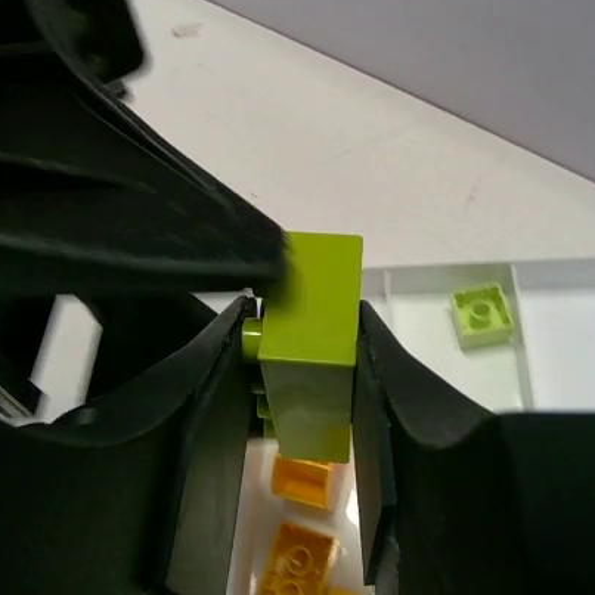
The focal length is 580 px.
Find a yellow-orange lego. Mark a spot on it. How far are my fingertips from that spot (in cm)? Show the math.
Where the fingertips would meet: at (303, 313), depth ≈ 14.9 cm
Yellow-orange lego: at (300, 480), depth ≈ 31.0 cm
Ahead = object depth − fingertip depth = 31.0 − 14.9 = 16.1 cm
Right of the fingertips ≈ -0.9 cm
Down from the fingertips ≈ 10.7 cm
Total distance = √(ahead² + right² + down²) = √(16.1² + (-0.9)² + 10.7²) = 19.4 cm
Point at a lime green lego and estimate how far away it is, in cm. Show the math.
Pixel: (480, 307)
Edges: (477, 286), (488, 344)
Size in the image = √((488 − 477)² + (344 − 286)²) = 59 px
Real size ≈ 3.7 cm
Depth = focal length × real size ÷ size in the image = 580 × 3.7 ÷ 59 = 36.4 cm
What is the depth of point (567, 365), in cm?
35.5
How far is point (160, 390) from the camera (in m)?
0.087
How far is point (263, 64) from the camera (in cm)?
57.6
